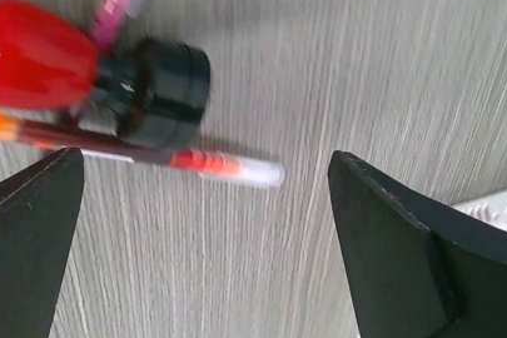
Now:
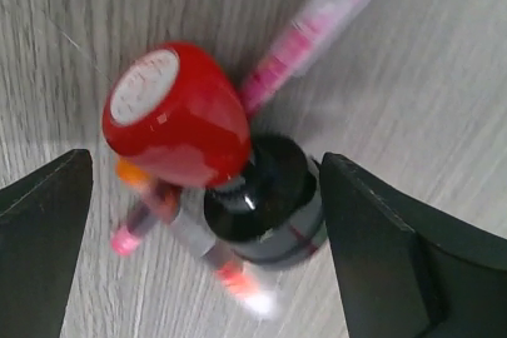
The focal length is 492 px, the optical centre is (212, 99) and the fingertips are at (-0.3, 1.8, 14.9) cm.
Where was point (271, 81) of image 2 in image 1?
[110, 20]
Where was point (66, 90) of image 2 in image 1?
out of view
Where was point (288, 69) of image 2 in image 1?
[122, 7]
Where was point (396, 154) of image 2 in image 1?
[262, 85]
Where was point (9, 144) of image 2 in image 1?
out of view
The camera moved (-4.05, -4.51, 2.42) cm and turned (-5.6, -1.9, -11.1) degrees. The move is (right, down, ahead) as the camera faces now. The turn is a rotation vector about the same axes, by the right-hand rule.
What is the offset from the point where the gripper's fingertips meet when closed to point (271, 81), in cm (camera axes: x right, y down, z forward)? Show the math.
Match in image 1: (110, 20)
Lens distortion: small
Corrected for the turn = (110, 20) rotated by (5.6, 1.9, 11.1) degrees = (147, -46)
Shift in y = -46 − 81 = -127 px
Pixels from centre = -46 − 99 = -145 px
Depth = (focal length × move down − pixels from centre × move ahead) ÷ shift = (492 × (-4.51) − (-145) × 2.42) ÷ (-127) = (-2218.92 − (-350.9)) ÷ (-127) = -1868.02 ÷ (-127) = 14.7 cm
Right of the camera = (x − centre x) × depth ÷ focal length = (271 − 212) × 14.7 ÷ 492 = 1.8 cm
Down from the camera = (y − centre y) × depth ÷ focal length = (81 − 99) × 14.7 ÷ 492 = -0.5 cm
Offset = (right, down, depth) − fingertips = (1.8, -0.5, 14.7) − (-0.3, 1.8, 14.9) = (2.1, -2.3, -0.2) cm
If I closed now, would that point be between the fingertips? no
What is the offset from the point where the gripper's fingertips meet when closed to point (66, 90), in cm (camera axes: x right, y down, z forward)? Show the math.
Match in image 1: out of view, so can't triangulate
Estimated depth ≈ 14.5 cm
Right of the camera = (x − centre x) × depth ÷ focal length = (66 − 212) × 14.5 ÷ 492 = -4.3 cm
Down from the camera = (y − centre y) × depth ÷ focal length = (90 − 99) × 14.5 ÷ 492 = -0.3 cm
Offset = (right, down, depth) − fingertips = (-4.3, -0.3, 14.5) − (-0.3, 1.8, 14.9) = (-4.0, -2.1, -0.4) cm
If I closed now, would that point be between the fingertips? maybe
